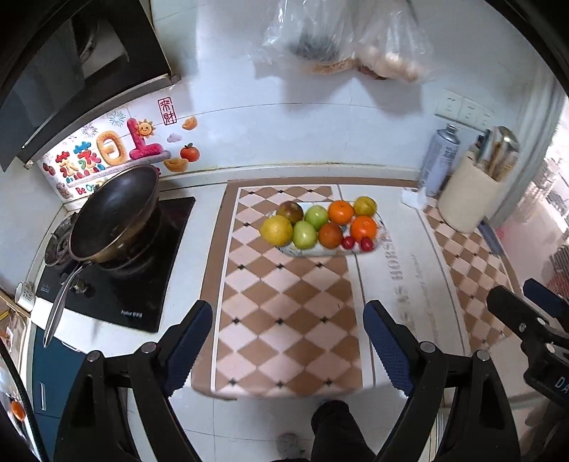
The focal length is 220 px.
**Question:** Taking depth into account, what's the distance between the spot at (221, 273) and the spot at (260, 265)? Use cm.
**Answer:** 8.8 centimeters.

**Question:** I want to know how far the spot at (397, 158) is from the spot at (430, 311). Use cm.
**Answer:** 46.4 centimeters.

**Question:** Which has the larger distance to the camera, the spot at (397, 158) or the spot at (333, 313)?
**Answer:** The spot at (397, 158).

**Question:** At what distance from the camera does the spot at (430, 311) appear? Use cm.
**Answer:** 37.7 centimeters.

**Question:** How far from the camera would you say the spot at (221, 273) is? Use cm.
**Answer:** 45.5 centimeters.

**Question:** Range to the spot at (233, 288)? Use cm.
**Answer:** 43.4 centimeters.

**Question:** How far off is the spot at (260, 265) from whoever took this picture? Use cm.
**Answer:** 46.5 centimeters.

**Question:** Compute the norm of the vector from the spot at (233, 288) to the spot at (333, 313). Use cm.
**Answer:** 20.7 centimeters.

